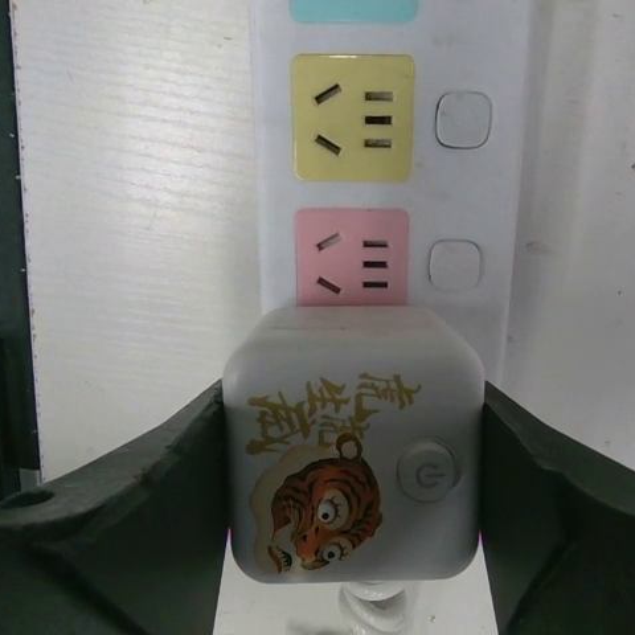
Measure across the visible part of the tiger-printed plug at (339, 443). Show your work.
Actual size ≈ 5.2 cm
Opposite edges: (229, 446), (478, 441)
Size in the image = √((478 − 229)² + (446 − 441)²) = 249 px
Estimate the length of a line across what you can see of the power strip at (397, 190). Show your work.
Actual size ≈ 7.7 cm
Opposite edges: (258, 190), (519, 190)
Size in the image = 519 − 258 = 261 px
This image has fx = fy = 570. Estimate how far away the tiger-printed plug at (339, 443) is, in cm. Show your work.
Distance from the camera = focal length × actual size ÷ size in the image = 570 × 5.2 ÷ 249 = 11.9 cm
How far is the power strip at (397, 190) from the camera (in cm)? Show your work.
Distance from the camera = focal length × actual size ÷ size in the image = 570 × 7.7 ÷ 261 = 16.8 cm
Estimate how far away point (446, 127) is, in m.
0.16
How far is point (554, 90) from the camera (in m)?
0.19
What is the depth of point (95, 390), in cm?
23.1
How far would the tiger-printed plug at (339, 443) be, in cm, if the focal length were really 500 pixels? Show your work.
Distance from the camera = focal length × actual size ÷ size in the image = 500 × 5.2 ÷ 249 = 10.4 cm
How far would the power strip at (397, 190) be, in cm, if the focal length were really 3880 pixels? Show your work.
Distance from the camera = focal length × actual size ÷ size in the image = 3880 × 7.7 ÷ 261 = 114.5 cm
